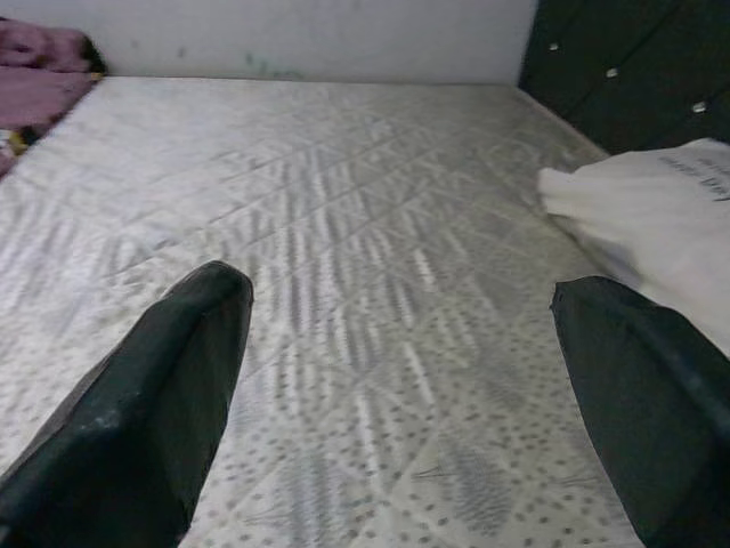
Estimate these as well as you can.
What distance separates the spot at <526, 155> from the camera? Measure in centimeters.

111.0 centimeters, roughly.

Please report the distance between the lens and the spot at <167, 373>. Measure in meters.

Somewhere near 0.064 meters.

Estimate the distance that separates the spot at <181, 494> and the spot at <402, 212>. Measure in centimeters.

roughly 79.6 centimeters

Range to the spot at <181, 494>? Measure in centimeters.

Approximately 7.1 centimeters.

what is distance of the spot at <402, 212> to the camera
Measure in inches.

I'd say 33.5 inches.

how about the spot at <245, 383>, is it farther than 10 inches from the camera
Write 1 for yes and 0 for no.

1

